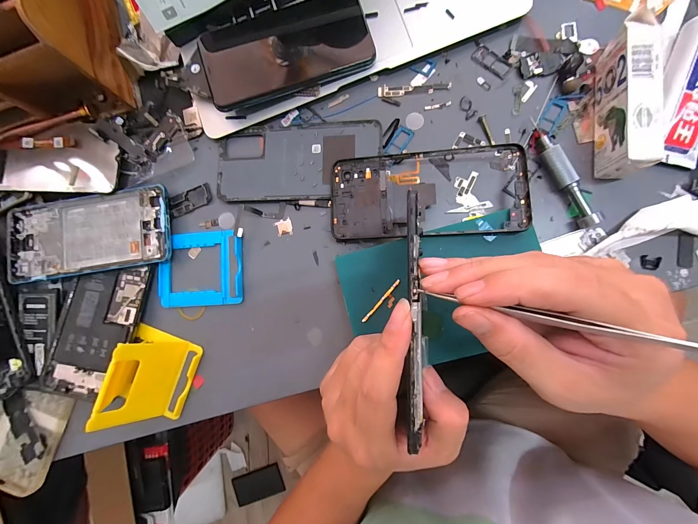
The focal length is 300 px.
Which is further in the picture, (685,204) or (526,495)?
(526,495)

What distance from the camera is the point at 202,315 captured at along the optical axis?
284 millimetres

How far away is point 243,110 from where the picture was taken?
28.1 cm

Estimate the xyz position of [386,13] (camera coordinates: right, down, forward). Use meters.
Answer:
(0.035, -0.233, 0.276)

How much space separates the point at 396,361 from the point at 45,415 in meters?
0.351

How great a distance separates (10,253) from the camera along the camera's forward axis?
0.935 feet

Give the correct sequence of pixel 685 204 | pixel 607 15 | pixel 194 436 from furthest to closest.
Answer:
pixel 194 436
pixel 607 15
pixel 685 204

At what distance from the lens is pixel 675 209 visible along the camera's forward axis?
0.233m

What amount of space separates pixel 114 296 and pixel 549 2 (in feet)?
1.611

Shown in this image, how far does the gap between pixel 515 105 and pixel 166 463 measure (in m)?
0.858

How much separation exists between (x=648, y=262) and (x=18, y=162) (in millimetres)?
579

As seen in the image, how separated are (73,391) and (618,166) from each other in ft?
1.653

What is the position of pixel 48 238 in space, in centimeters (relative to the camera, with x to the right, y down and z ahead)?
(-29.7, -2.4, 29.1)

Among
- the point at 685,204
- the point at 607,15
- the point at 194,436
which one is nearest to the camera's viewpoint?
the point at 685,204

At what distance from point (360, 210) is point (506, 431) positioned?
34.1 cm

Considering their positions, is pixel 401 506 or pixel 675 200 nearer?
pixel 675 200

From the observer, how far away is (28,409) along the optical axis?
0.284m

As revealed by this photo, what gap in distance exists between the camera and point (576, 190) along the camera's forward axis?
0.243 meters

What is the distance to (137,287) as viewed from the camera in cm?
28.3

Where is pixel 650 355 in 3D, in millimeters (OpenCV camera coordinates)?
(135, 42, 132)

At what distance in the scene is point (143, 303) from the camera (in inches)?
11.15

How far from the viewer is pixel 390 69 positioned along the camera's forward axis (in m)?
0.275

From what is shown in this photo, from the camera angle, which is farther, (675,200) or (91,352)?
(91,352)
